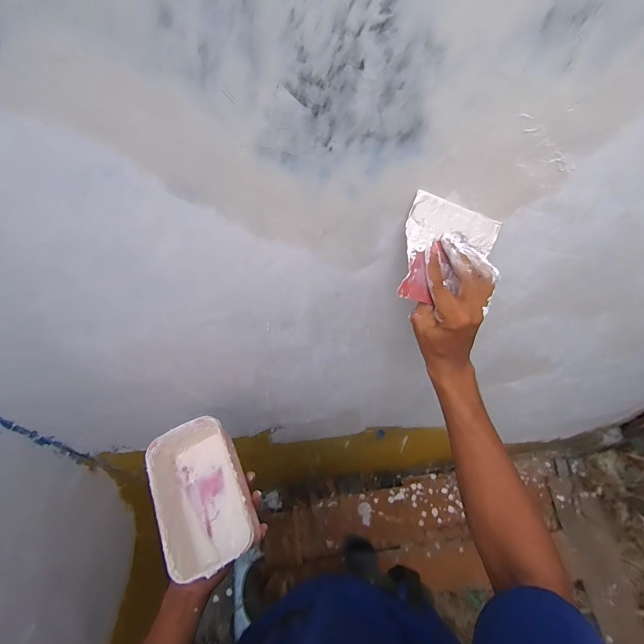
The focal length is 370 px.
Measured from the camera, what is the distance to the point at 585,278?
0.550 meters

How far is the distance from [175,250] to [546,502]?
1.747m

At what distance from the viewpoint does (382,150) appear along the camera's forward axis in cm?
32.9

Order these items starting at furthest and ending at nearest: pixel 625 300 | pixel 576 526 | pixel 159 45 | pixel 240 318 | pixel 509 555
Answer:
pixel 576 526 → pixel 625 300 → pixel 240 318 → pixel 509 555 → pixel 159 45

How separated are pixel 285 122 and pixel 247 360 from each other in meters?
0.399

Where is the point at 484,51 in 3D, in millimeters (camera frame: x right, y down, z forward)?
(119, -198, 272)

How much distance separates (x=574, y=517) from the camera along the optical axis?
146.9cm

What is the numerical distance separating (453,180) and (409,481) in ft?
4.730

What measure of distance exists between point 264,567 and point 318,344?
3.689 feet

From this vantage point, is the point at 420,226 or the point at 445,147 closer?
the point at 445,147

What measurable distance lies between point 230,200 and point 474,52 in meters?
0.227

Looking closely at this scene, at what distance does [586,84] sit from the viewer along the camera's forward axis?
0.993 ft

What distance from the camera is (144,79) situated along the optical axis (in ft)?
0.840

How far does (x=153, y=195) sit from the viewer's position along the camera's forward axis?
0.328 m

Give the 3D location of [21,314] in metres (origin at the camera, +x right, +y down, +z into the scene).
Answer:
(-0.382, -0.009, 0.472)

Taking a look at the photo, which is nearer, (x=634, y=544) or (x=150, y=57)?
(x=150, y=57)

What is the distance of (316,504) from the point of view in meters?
1.420

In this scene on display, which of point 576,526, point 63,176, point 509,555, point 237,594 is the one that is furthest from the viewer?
point 576,526

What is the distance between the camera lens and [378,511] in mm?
1415

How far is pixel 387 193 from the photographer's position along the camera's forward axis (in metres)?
0.368

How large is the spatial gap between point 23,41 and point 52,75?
0.020 m

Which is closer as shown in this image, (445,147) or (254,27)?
(254,27)

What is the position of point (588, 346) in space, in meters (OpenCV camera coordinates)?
(0.534, 0.048, 0.744)
